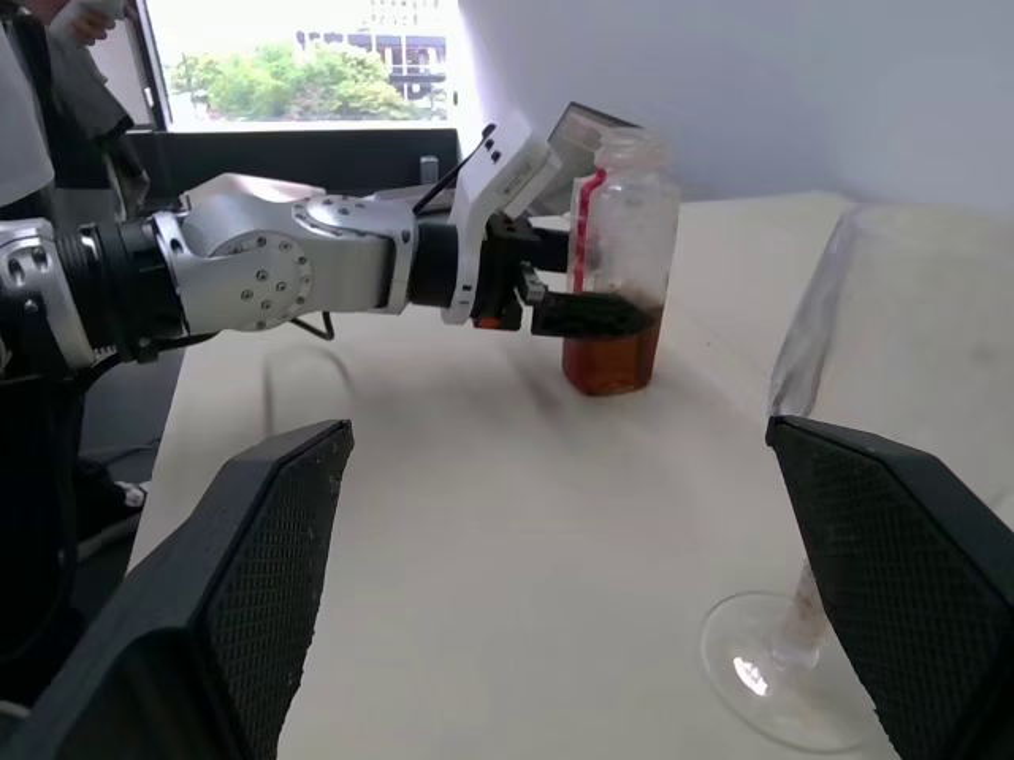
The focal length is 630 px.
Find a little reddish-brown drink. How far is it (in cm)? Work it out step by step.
Location: (609, 361)
Edges: (564, 376), (656, 348)
Apparent size = √((656 − 564)² + (376 − 348)²) = 96 px
True size ≈ 6.4 cm
Distance = focal length × true size / apparent size = 630 × 6.4 / 96 = 42.0 cm
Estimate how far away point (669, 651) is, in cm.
24.7
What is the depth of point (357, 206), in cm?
35.2
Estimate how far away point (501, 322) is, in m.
0.393
